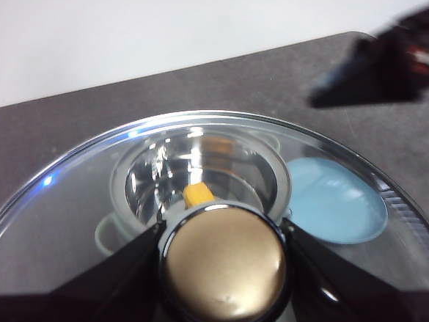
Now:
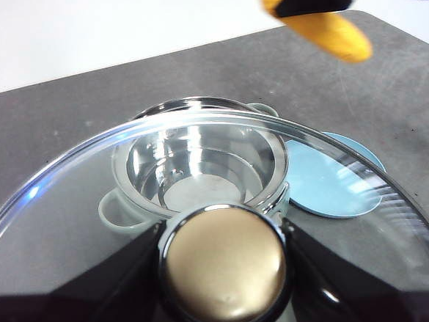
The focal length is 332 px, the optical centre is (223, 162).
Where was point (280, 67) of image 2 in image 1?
[281, 87]
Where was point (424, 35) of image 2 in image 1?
hidden
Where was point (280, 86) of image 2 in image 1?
[281, 106]
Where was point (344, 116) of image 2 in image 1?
[345, 138]
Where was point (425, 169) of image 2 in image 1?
[428, 194]
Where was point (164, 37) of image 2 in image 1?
[167, 55]
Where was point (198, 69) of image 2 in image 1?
[199, 87]
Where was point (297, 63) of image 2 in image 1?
[298, 83]
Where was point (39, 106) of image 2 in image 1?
[38, 122]
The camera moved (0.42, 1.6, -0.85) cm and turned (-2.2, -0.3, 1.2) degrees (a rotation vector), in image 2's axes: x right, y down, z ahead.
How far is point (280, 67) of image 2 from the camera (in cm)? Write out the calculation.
In image 1: (281, 87)
Lens distortion: small
Without the rotation = (281, 87) rotated by (2.2, 0.3, -1.2) degrees = (282, 72)
Shift in y = 72 - 67 = 5 px, too small to triangulate
Estimated depth ~ 85.5 cm
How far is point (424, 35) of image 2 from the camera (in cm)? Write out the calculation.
In image 1: hidden, so can't triangulate
Estimated depth ~ 145.8 cm
